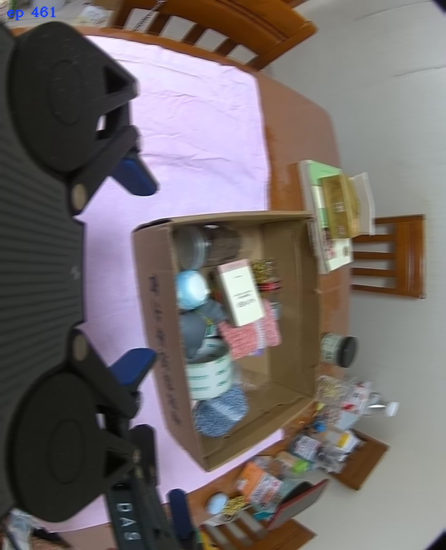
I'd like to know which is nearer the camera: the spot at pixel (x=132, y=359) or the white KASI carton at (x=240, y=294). the spot at pixel (x=132, y=359)
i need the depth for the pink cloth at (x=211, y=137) 0.340 m
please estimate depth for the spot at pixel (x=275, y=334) 0.331 m
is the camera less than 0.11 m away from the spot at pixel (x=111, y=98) yes
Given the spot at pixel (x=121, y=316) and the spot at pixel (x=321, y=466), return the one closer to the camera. the spot at pixel (x=121, y=316)
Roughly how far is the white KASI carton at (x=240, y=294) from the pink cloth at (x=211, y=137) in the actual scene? 0.229 m
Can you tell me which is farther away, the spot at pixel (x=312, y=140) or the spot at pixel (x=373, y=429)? the spot at pixel (x=373, y=429)
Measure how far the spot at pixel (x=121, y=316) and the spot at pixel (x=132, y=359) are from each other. 0.176 m
